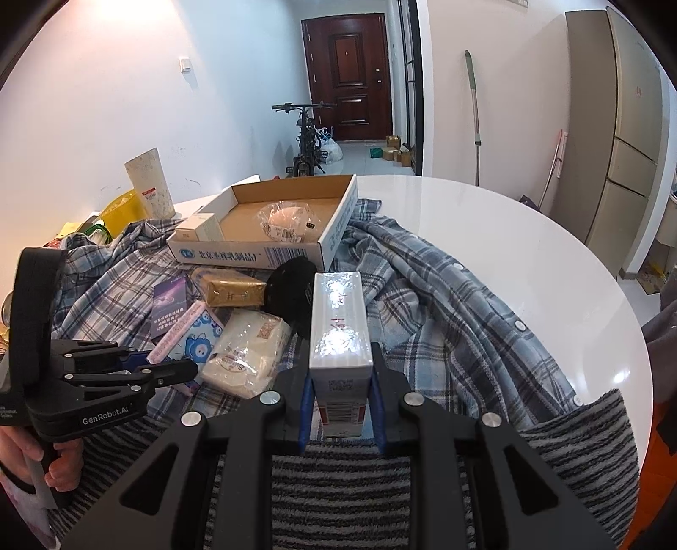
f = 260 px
camera to pixel [380, 465] distance pls
about 5.0 in

Quick check: how far is pixel [538, 251] from pixel [380, 465]?
about 13.9 in

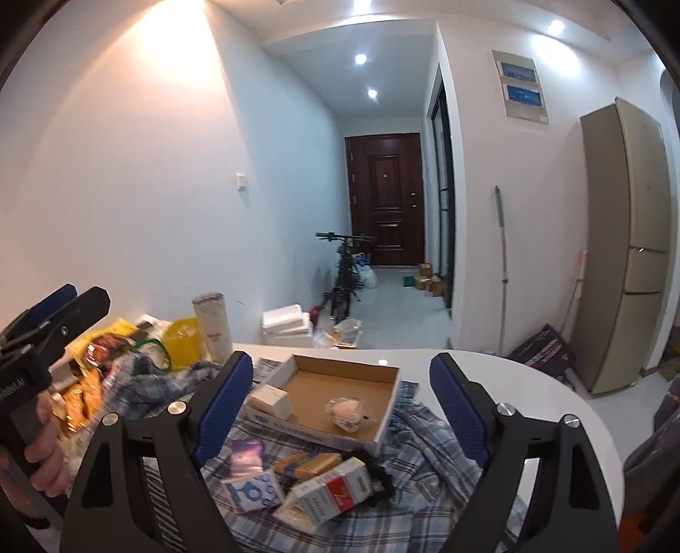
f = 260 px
camera to pixel [298, 227] distance pls
about 87.2 in

Quick check: how far is pixel [293, 67] from pixel [145, 387]?
about 104.5 in

